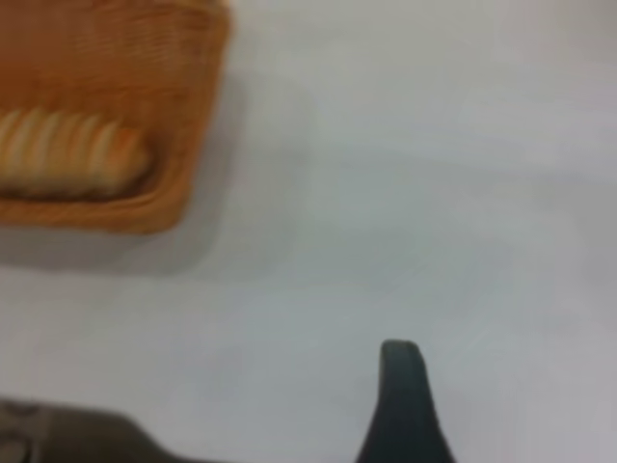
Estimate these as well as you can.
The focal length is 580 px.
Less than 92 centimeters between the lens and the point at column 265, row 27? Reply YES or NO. YES
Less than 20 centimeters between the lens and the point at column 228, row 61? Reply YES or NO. NO
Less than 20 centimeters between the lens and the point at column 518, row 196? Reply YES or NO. NO
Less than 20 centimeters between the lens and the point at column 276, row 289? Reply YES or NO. NO
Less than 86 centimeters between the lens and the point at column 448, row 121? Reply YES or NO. YES
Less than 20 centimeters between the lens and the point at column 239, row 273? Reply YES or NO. NO
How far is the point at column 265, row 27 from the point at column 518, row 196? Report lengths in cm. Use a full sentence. distance from the point at column 265, row 27 to the point at column 518, row 196 is roughly 27.8 centimeters
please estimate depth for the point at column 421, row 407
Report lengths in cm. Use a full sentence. Along the camera's viewing axis, the point at column 421, row 407 is 9.8 centimeters out.
